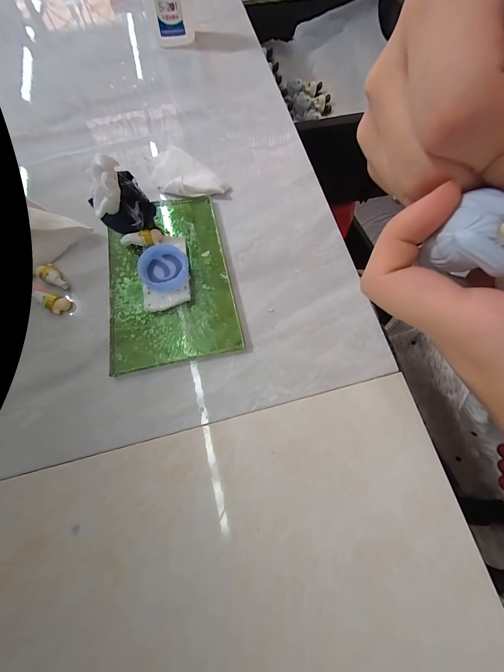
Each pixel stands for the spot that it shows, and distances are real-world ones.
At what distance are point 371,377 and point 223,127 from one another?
199 mm

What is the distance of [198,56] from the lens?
0.201 meters

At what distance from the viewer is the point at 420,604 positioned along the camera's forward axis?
10.6cm

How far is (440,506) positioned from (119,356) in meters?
0.170

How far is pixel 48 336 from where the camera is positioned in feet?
0.432

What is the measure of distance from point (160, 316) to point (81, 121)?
0.172 meters

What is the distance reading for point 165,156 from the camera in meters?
0.164

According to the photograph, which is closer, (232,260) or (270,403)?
(270,403)

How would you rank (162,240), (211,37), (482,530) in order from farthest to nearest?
(482,530) > (211,37) > (162,240)

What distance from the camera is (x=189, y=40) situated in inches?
7.92

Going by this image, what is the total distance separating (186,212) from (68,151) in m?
0.101

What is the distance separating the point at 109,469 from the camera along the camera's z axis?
0.113 meters

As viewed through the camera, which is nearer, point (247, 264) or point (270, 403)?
point (270, 403)

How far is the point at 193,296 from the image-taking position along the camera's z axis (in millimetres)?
134

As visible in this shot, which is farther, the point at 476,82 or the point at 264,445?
the point at 264,445

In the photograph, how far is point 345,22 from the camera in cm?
43.5

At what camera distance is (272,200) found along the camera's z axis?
0.527 ft

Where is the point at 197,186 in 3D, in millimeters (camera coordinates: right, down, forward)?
(-34, -95, 154)

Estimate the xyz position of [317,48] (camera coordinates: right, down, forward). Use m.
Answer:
(0.119, -0.524, 0.442)

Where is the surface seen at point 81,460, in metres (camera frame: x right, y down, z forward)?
(-0.081, 0.059, 0.115)

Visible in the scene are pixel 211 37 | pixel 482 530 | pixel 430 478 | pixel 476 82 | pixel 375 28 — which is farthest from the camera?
pixel 375 28

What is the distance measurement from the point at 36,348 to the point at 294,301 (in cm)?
14.2

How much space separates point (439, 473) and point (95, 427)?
16.7cm
